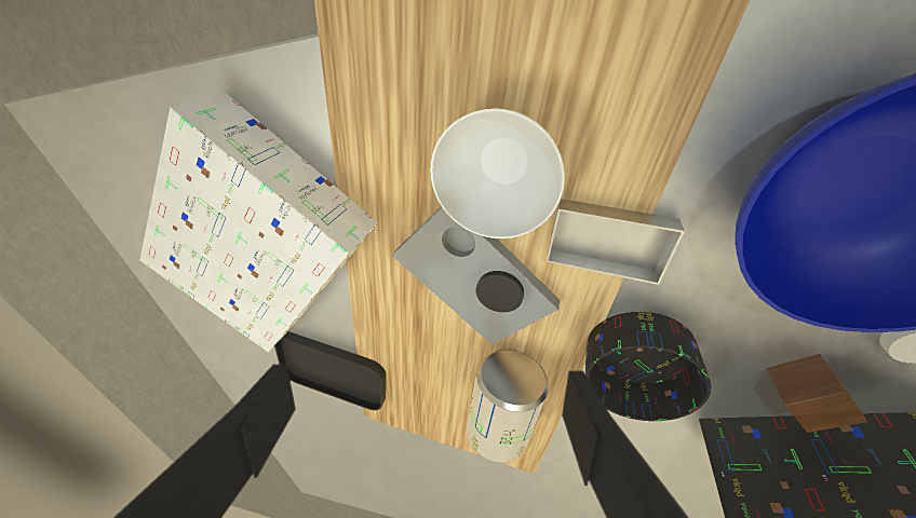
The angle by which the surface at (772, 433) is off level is 90°.
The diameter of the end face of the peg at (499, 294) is 4.4 cm.
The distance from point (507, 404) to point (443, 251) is 15.6 cm.
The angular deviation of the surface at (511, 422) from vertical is 77°.
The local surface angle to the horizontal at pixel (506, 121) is 49°.
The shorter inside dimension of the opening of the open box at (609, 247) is 4.7 cm.
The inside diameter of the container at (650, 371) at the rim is 9.4 cm.
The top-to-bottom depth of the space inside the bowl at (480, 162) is 3.8 cm.
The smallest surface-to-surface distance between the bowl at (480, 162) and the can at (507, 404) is 15.8 cm.
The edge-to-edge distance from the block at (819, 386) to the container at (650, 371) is 5.4 cm.
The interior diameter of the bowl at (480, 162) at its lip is 9.3 cm.
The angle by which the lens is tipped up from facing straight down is 38°.
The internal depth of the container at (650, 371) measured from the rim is 4.1 cm.
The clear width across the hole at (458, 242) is 3.1 cm.
